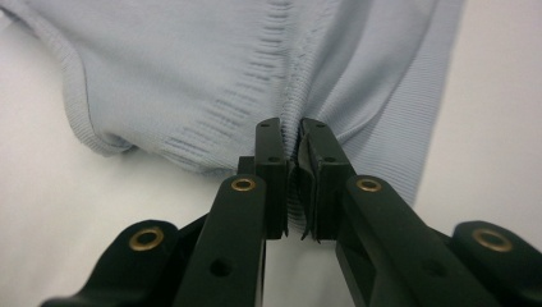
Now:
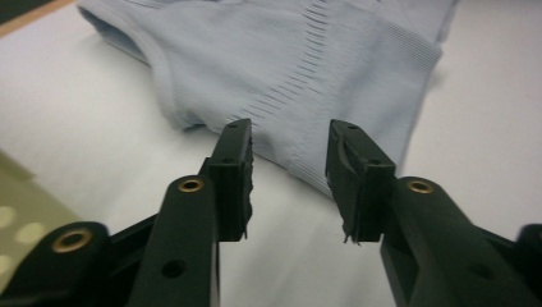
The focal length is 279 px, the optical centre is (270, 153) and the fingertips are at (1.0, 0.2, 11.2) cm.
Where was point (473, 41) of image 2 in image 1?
out of view
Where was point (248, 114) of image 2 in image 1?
[191, 134]
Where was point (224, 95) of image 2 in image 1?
[158, 105]
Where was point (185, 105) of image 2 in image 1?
[104, 126]
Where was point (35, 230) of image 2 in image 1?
out of view
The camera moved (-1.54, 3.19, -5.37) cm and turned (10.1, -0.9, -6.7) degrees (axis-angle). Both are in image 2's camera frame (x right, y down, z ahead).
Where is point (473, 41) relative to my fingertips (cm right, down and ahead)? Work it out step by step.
Same point in image 1: out of view, so can't triangulate
Depth ~ 23.6 cm
Right of the camera ~ 17.4 cm
Down from the camera ~ -9.6 cm
Offset = (right, down, depth) - fingertips = (17.4, -9.6, 23.6) - (1.0, 0.2, 11.2) = (16.4, -9.8, 12.4) cm
Between the fingers? no
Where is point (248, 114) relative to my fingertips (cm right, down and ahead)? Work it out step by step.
Same point in image 1: (191, 134)
Lens distortion: small
Corrected for the turn = (191, 134) rotated by (-10.1, 0.9, 6.7) degrees = (196, 174)
Parallax in y = 174 - 114 = 60 px
Pixels from centre = 174 - 153 = 21 px
Depth = (focal length * move down - pixels from centre * move ahead) / parallax = (279 * 3.19 - 21 * (-5.37)) / 60 = (890.01 - (-112.77)) / 60 = 1002.78 / 60 = 16.7 cm
Right of the camera = (x - centre x) * depth / focal length = (248 - 270) * 16.7 / 279 = -1.3 cm
Down from the camera = (y - centre y) * depth / focal length = (114 - 153) * 16.7 / 279 = -2.3 cm
Offset = (right, down, depth) - fingertips = (-1.3, -2.3, 16.7) - (1.0, 0.2, 11.2) = (-2.3, -2.5, 5.5) cm
Between the fingers? no
